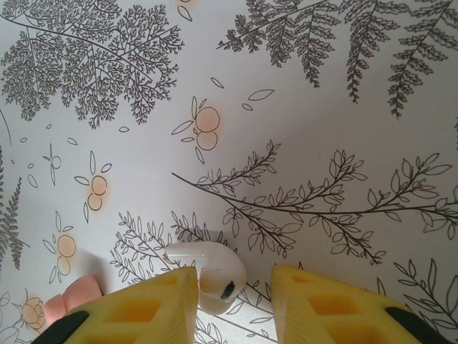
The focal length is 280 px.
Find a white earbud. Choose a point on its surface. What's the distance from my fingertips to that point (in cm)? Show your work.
Where the fingertips would meet: pixel (234, 278), depth ≈ 9.3 cm
White earbud: pixel (211, 269), depth ≈ 9.5 cm
Ahead = object depth - fingertip depth = 9.5 - 9.3 = 0.2 cm
Right of the fingertips ≈ -0.8 cm
Down from the fingertips ≈ -0.2 cm
Distance = sqrt(ahead^2 + right^2 + down^2) = sqrt(0.2^2 + (-0.8)^2 + (-0.2)^2) = 0.8 cm
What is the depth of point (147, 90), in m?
0.118
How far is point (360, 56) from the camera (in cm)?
8.6
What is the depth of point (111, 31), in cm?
12.6
